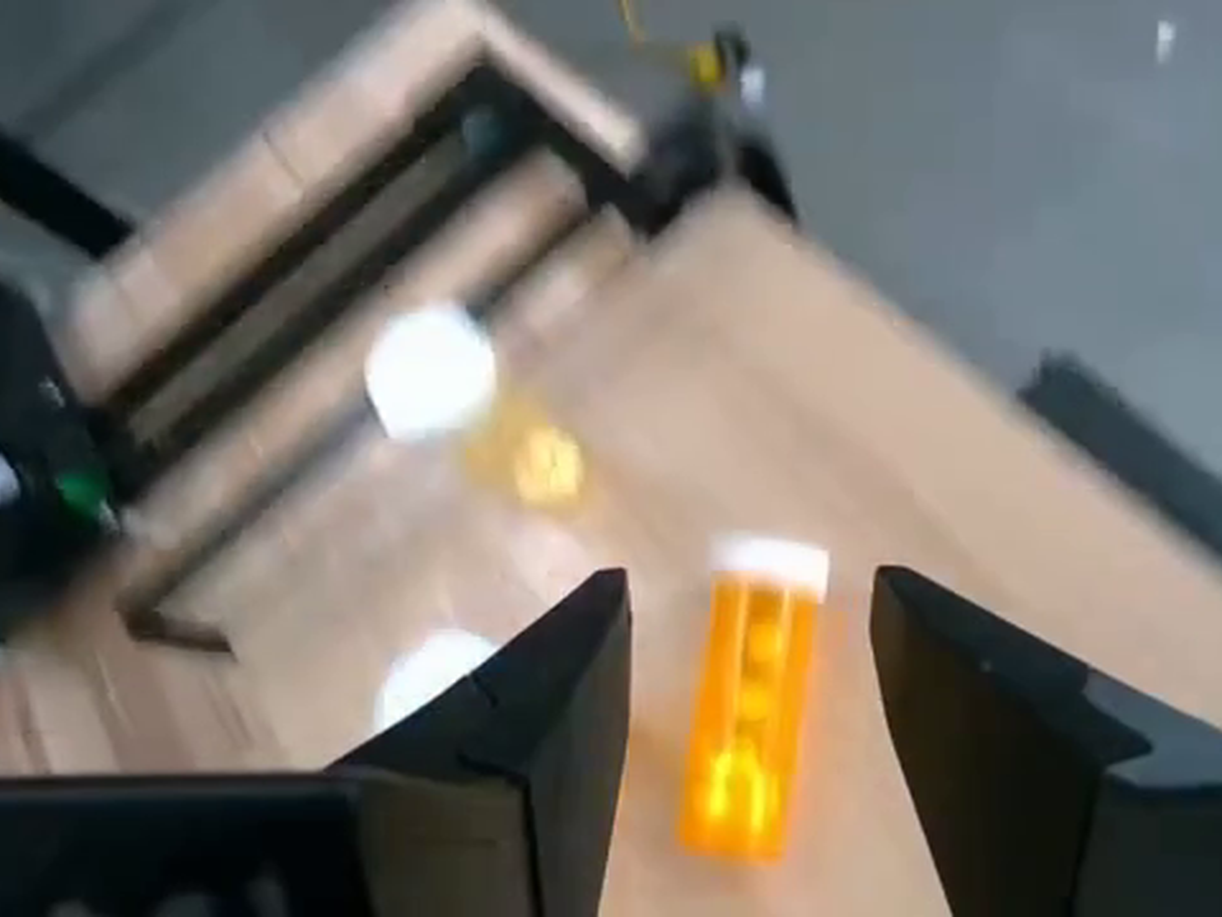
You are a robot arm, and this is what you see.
From the orange bottle at (x=749, y=706), how far is the yellow bottle at (x=456, y=396)?
[A] 5 cm
[B] 2 cm
[C] 9 cm
[D] 17 cm
[C]
What does the orange bottle at (x=749, y=706) measure lengthwise?
[A] 7 cm
[B] 3 cm
[A]
4 cm wide hole, the orange bottle at (x=749, y=706) pass or not
[A] Yes
[B] No
[A]
What depth does the camera see the yellow bottle at (x=456, y=396) at?
[A] 16 cm
[B] 24 cm
[A]
In this picture, how far from the camera is the orange bottle at (x=749, y=706)?
[A] 40 cm
[B] 17 cm
[C] 59 cm
[D] 26 cm
[B]
